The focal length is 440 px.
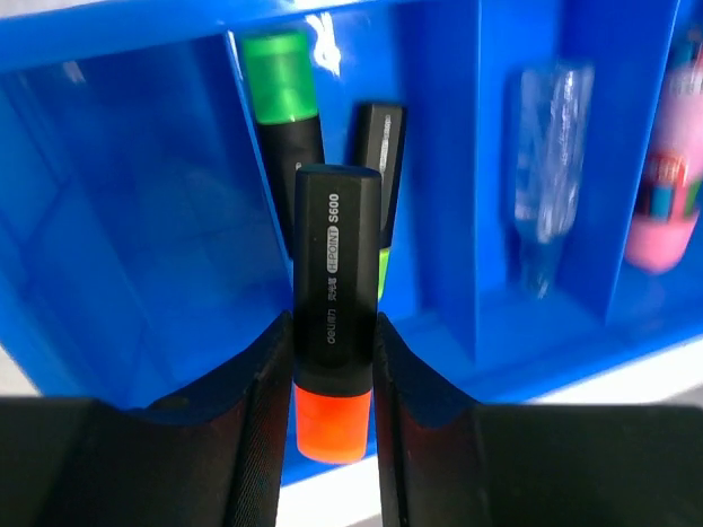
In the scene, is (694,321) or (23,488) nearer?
(23,488)

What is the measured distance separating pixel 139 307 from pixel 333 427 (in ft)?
0.464

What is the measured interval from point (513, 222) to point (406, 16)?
0.431 feet

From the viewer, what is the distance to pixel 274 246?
0.235 metres

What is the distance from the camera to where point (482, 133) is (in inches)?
9.20

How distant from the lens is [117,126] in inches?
7.34

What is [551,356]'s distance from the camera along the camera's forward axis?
0.239m

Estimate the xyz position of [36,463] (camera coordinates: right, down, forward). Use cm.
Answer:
(-2.2, 1.4, 3.0)

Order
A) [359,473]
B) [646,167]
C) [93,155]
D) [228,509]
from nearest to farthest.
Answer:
[228,509] → [93,155] → [646,167] → [359,473]

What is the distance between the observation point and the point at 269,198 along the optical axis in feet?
0.606

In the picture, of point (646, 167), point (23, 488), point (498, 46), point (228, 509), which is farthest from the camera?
point (646, 167)

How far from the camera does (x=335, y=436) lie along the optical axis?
14.4 cm

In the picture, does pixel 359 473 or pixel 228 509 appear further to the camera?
pixel 359 473

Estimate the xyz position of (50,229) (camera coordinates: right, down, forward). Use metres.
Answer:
(-0.112, -0.013, 0.162)

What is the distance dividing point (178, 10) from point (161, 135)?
3.79 inches

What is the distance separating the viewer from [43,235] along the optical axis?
156 millimetres

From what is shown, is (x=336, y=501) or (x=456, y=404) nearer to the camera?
(x=456, y=404)

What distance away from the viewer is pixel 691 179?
23.2cm

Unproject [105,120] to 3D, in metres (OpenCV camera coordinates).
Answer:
(-0.103, -0.060, 0.184)

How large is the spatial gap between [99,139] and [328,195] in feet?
0.409

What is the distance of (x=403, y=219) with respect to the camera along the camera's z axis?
0.246m

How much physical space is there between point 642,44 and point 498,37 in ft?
0.198

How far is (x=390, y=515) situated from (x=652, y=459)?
5.2 cm
